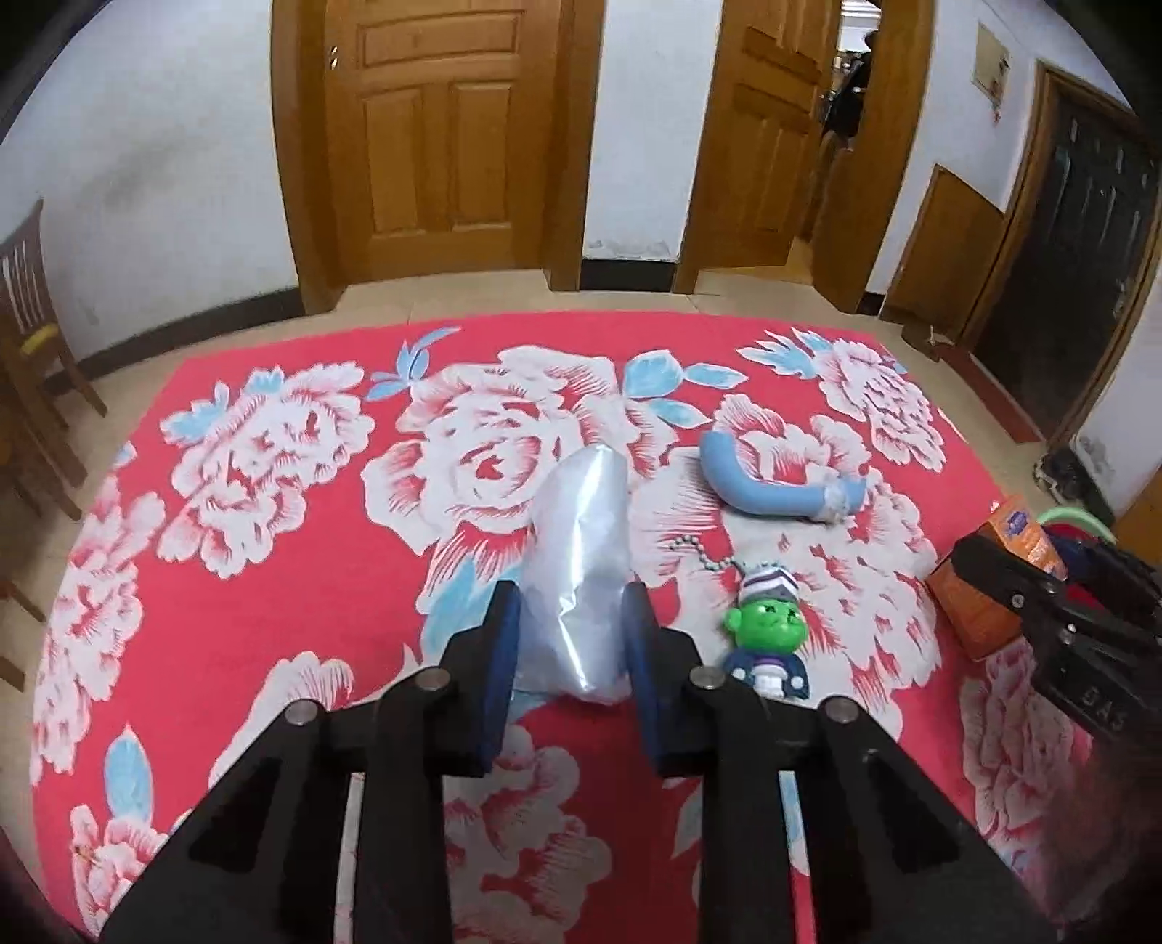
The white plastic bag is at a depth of eleven centimetres.
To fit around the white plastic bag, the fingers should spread three centimetres.
